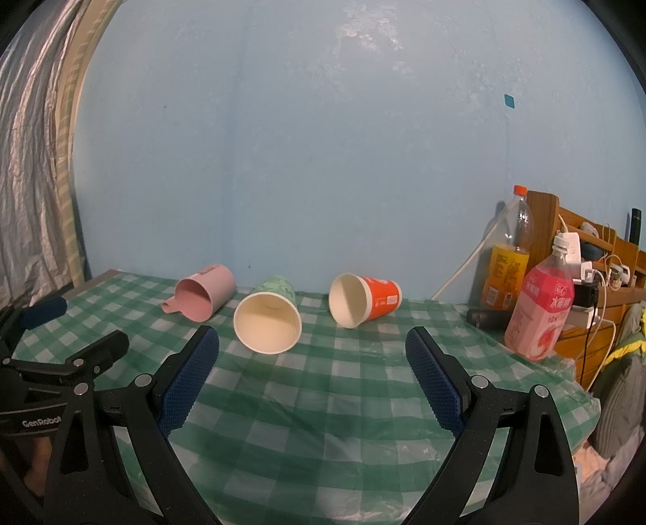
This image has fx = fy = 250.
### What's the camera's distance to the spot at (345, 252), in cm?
45.7

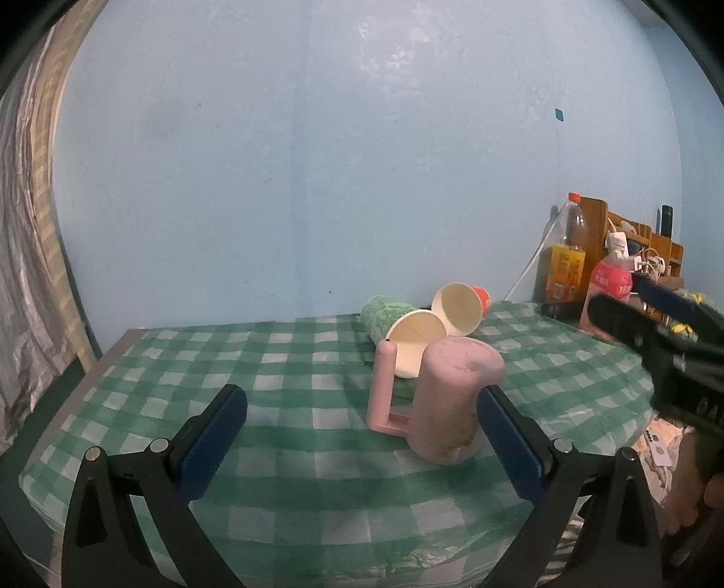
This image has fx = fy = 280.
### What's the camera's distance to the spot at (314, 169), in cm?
39.0

